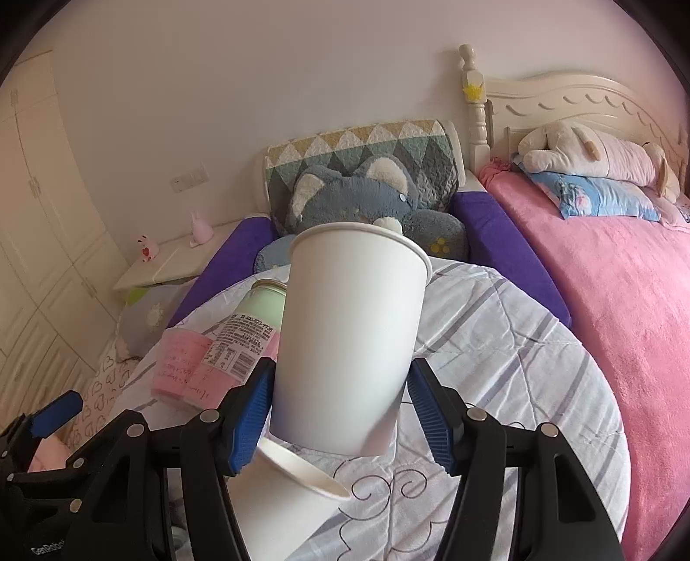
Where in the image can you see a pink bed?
(629, 302)

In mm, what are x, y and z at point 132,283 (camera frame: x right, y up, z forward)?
(-1117, 2, 1092)

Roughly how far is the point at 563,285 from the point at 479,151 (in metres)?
0.646

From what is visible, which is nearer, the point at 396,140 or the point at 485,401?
the point at 485,401

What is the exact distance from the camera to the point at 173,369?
0.198 m

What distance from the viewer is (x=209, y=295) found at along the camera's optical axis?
62.3 centimetres

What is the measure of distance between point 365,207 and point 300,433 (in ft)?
2.347

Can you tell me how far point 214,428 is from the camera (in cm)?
6.3

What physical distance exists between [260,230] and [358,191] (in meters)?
0.360

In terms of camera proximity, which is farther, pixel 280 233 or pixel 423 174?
pixel 280 233

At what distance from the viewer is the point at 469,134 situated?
857 millimetres

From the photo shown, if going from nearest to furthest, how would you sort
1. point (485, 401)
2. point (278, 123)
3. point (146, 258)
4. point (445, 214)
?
point (485, 401) < point (445, 214) < point (278, 123) < point (146, 258)

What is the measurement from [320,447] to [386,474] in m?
0.109

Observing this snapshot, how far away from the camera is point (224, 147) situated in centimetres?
99.8

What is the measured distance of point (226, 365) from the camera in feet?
0.580

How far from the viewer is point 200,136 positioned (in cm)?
96.2

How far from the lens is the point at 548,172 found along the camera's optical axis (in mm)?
640

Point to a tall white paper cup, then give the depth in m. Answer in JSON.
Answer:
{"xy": [351, 337], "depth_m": 0.090}

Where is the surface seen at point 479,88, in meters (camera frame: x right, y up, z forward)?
(0.466, 0.676, 0.672)
